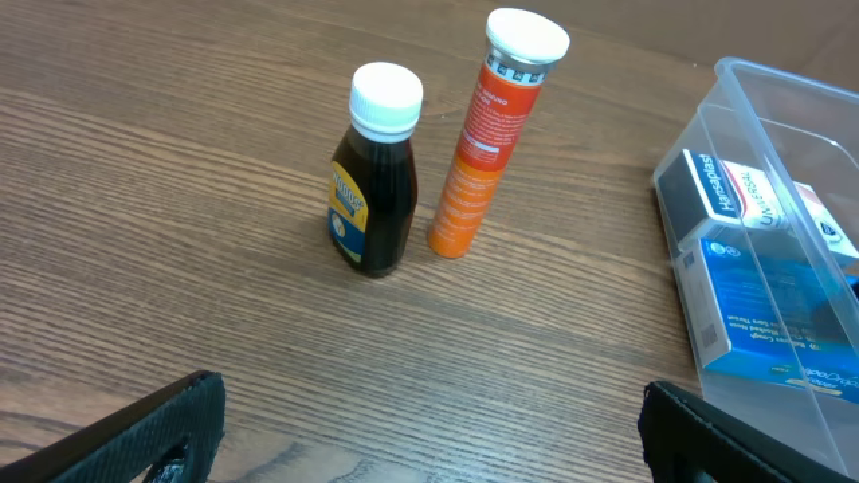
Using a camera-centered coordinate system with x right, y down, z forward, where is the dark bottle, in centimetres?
-2.6, -2.8, 19.9
